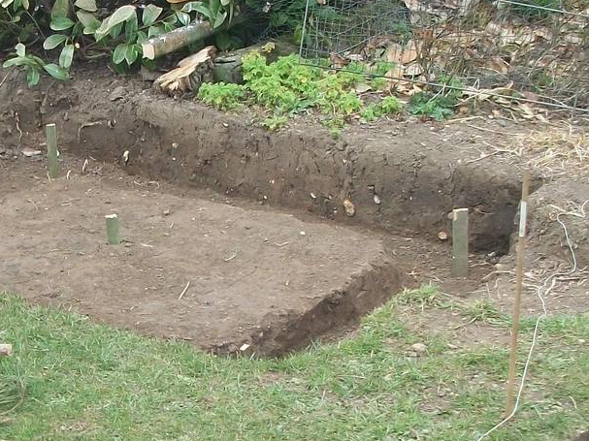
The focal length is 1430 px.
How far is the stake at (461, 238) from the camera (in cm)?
489.1
